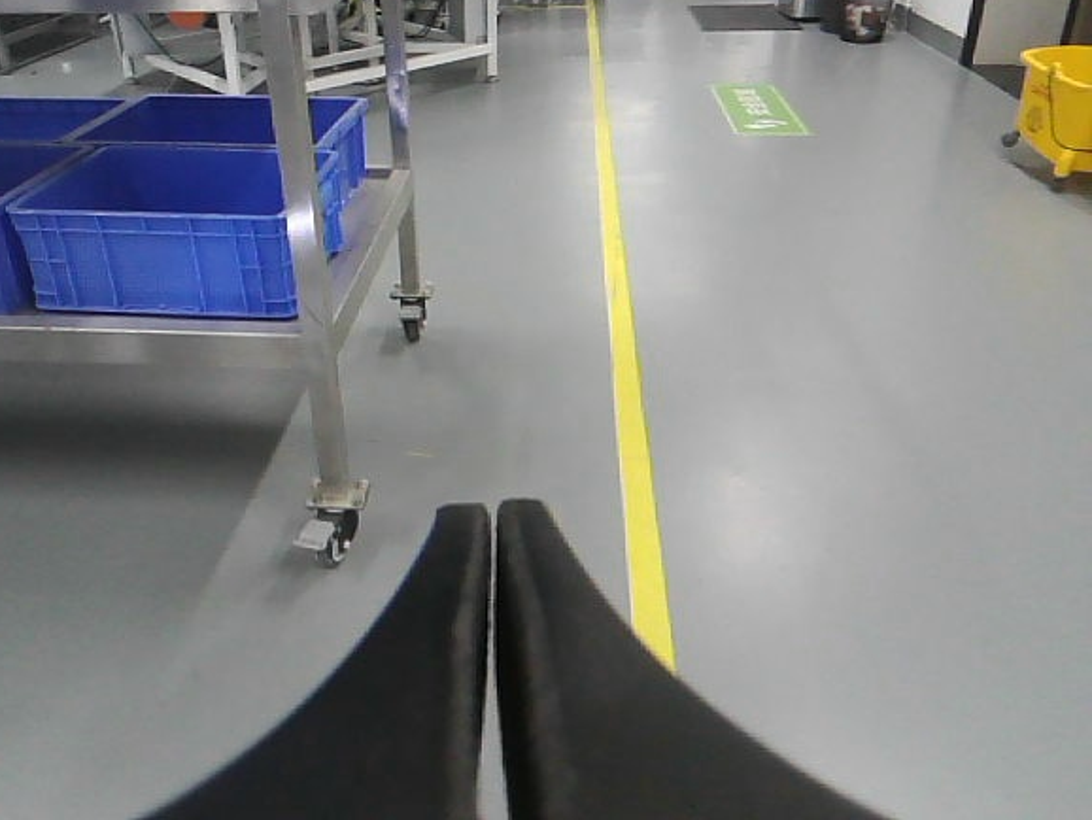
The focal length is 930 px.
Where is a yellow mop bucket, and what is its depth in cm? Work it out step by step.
Location: (1058, 102)
Edge pixels: (1046, 46), (1046, 161)
Apparent size = 161 - 46 = 115 px
Physical size ≈ 37.7 cm
Distance from the camera = focal length * physical size / apparent size = 930 * 37.7 / 115 = 304.9 cm
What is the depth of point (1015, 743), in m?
1.145
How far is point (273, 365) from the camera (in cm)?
133.0
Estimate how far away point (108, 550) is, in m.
1.510
